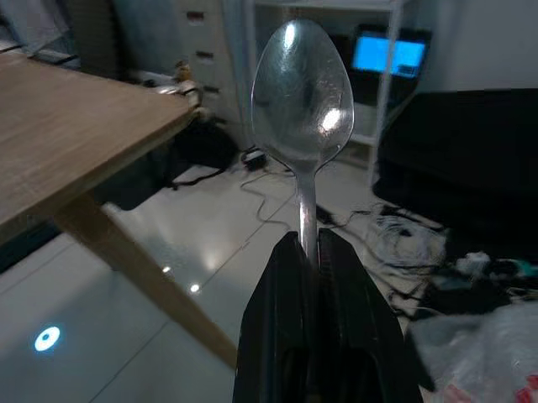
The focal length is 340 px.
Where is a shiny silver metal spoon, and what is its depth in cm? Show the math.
Position in the image: (302, 101)
Edge pixels: (255, 143), (345, 143)
Size in pixels = 345 - 255 = 90 px
Physical size ≈ 3.3 cm
Depth = focal length × physical size / size in pixels = 340 × 3.3 / 90 = 12.5 cm
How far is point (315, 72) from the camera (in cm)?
12.9
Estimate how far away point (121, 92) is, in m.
0.39
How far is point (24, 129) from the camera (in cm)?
35.2
